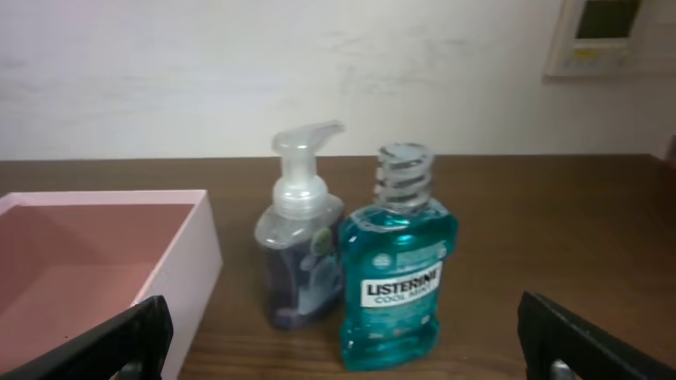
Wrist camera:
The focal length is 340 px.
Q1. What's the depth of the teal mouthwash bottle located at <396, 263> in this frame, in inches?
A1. about 8 in

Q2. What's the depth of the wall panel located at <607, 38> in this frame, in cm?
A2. about 51 cm

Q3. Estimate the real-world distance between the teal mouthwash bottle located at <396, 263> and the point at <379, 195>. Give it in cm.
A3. about 4 cm

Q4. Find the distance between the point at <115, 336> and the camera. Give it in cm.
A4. about 7 cm

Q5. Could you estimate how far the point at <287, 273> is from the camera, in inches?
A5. about 10 in

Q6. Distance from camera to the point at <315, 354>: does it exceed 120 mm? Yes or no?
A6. yes

